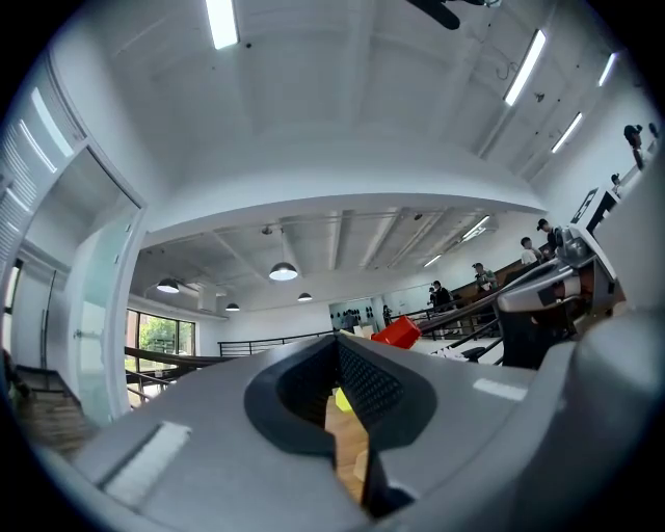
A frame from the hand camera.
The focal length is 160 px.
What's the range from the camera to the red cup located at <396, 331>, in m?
0.25 meters.
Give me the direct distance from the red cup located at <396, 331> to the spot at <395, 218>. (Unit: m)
4.22 meters.
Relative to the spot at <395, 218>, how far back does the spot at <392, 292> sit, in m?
2.55 meters.
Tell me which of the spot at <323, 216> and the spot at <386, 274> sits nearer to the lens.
The spot at <323, 216>.
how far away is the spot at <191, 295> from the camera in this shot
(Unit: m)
3.47 meters.
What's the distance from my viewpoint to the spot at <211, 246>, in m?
3.52 meters.
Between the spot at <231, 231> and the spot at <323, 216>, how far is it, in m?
2.08 meters.
